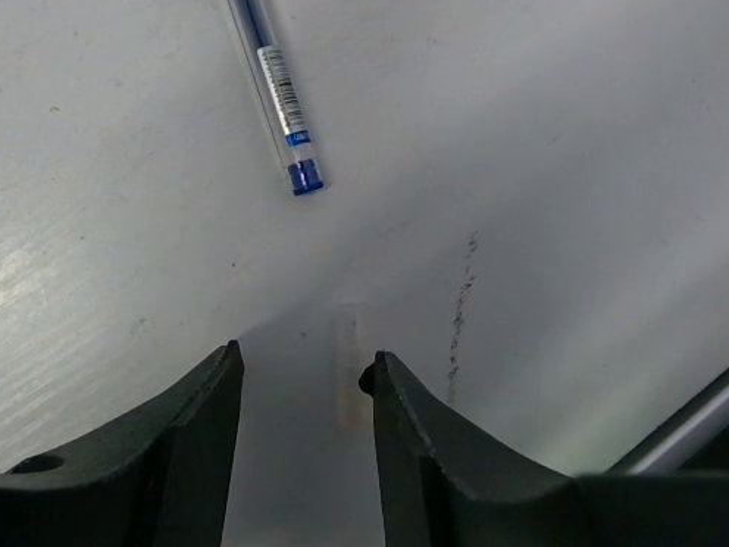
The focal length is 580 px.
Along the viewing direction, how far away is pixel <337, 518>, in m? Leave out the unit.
0.157
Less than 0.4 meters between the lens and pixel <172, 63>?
yep
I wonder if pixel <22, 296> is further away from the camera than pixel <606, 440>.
nope
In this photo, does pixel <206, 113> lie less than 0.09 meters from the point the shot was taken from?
nope
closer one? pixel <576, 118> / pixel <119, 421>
pixel <119, 421>
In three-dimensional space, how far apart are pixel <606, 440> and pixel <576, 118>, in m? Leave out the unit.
0.096
